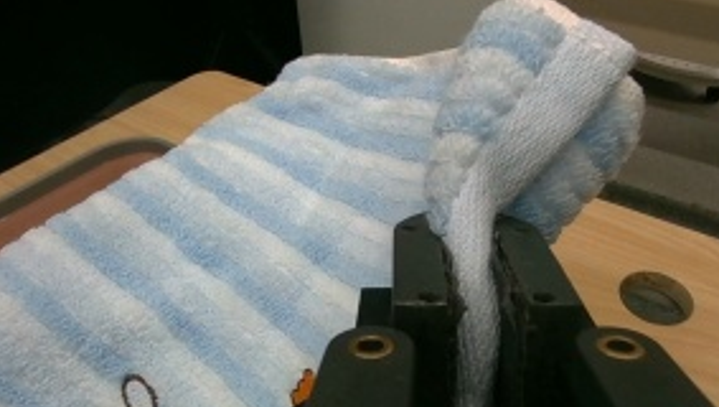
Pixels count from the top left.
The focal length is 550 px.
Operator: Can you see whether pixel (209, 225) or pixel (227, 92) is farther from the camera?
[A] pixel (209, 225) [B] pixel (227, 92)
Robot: [B] pixel (227, 92)
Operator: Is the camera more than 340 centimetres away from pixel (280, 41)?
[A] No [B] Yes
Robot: [A] No
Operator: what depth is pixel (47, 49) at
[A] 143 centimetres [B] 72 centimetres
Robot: [A] 143 centimetres
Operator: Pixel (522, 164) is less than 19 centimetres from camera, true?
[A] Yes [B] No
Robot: [A] Yes
